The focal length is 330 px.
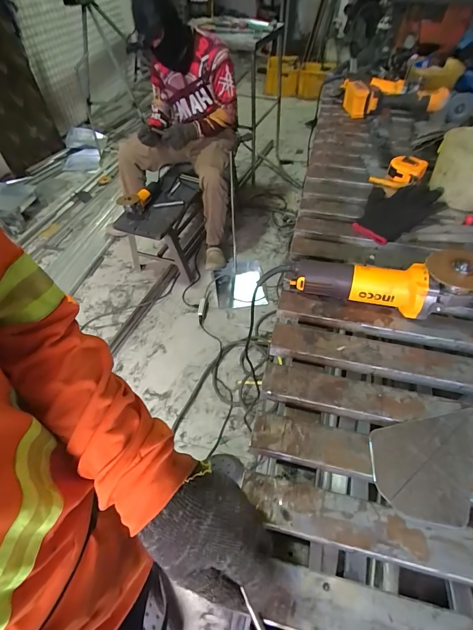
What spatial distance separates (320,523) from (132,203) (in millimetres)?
1439

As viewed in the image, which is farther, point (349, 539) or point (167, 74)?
point (167, 74)

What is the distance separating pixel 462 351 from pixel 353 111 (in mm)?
833

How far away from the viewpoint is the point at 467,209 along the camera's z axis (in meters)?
0.698

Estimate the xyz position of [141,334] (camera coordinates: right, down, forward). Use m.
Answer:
(-0.462, 0.094, 1.615)

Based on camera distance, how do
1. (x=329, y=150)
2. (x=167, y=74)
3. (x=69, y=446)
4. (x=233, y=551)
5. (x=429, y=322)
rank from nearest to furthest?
1. (x=233, y=551)
2. (x=69, y=446)
3. (x=429, y=322)
4. (x=329, y=150)
5. (x=167, y=74)

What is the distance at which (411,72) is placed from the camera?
111.1 cm

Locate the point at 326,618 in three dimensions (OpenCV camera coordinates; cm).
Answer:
(8.4, 28.1, 30.7)

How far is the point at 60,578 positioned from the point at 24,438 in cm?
13.3

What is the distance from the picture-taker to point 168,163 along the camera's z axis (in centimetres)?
178.2

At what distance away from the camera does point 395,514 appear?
1.173 ft

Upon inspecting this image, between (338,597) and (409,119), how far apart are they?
1.230 meters

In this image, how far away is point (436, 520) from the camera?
354 mm

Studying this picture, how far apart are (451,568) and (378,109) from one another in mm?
1161

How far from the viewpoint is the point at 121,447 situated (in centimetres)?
28.5

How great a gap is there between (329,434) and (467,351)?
0.903ft

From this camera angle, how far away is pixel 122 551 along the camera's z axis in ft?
1.266

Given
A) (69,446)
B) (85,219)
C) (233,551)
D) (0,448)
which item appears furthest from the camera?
(85,219)

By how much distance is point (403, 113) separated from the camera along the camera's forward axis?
3.430ft

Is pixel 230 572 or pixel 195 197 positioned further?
pixel 195 197

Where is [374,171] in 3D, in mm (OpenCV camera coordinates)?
(356, -370, 853)

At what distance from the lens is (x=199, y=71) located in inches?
61.41

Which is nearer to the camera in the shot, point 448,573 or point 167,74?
point 448,573
